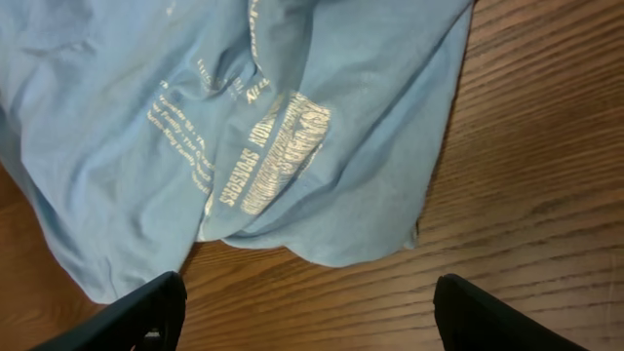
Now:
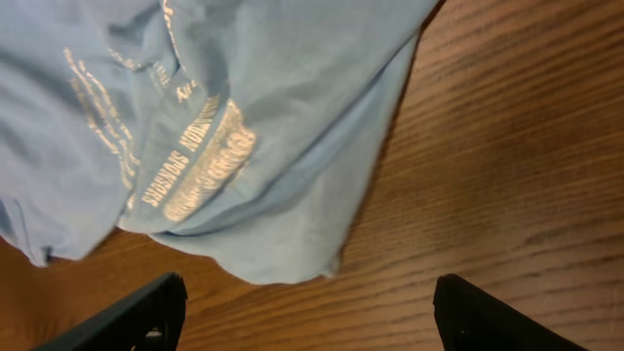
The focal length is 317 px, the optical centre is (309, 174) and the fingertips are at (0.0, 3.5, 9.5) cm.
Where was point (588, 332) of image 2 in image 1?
[590, 296]
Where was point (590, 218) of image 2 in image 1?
[589, 188]
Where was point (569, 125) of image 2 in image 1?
[570, 103]
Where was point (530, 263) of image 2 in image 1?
[536, 231]
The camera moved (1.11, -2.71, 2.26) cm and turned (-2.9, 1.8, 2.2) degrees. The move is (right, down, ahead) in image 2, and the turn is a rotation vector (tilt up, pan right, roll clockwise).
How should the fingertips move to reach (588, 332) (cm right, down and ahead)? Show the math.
Match in image 1: (590, 296)
Lens distortion: small
Without the rotation = (590, 296) rotated by (2.9, -1.8, -2.2) degrees = (572, 265)
Parallax in y = 265 − 332 = -67 px
Pixels from centre = 265 − 174 = 91 px
Depth = (focal length × move down − pixels from centre × move ahead) / parallax = (317 × (-2.71) − 91 × 2.26) / (-67) = (-859.07 − 205.66) / (-67) = -1064.73 / (-67) = 15.9 cm
Right of the camera ≈ 14.2 cm
Down from the camera ≈ 8.1 cm
From the fingertips = (right, down, depth) − fingertips = (14.2, 8.1, 15.9) − (0.0, 3.5, 9.5) = (14.2, 4.6, 6.4) cm
Would closing now pinch that exact spot? no
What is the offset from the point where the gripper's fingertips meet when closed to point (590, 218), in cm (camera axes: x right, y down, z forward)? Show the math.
Match in image 1: (589, 188)
Lens distortion: small
Without the rotation = (589, 188) rotated by (2.9, -1.8, -2.2) degrees = (572, 162)
Parallax in y = 162 − 218 = -56 px
Pixels from centre = 162 − 174 = -12 px
Depth = (focal length × move down − pixels from centre × move ahead) / parallax = (317 × (-2.71) − (-12) × 2.26) / (-56) = (-859.07 − (-27.12)) / (-56) = -831.95 / (-56) = 14.9 cm
Right of the camera ≈ 13.4 cm
Down from the camera ≈ 2.1 cm
From the fingertips = (right, down, depth) − fingertips = (13.4, 2.1, 14.9) − (0.0, 3.5, 9.5) = (13.4, -1.4, 5.4) cm
Would closing now pinch that exact spot? no
